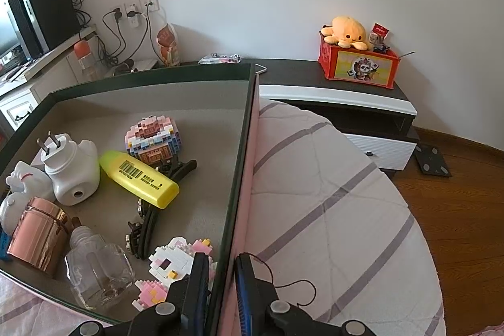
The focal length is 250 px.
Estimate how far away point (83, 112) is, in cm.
28.0
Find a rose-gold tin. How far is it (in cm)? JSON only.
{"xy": [38, 236], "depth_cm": 14.7}
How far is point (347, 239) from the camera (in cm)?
15.5
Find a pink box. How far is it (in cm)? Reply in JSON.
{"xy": [241, 173], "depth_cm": 13.8}
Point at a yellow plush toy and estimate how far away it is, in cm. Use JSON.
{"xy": [346, 31], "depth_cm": 69.1}
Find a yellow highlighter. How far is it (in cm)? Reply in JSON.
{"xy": [140, 173], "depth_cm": 17.8}
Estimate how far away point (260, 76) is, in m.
0.91
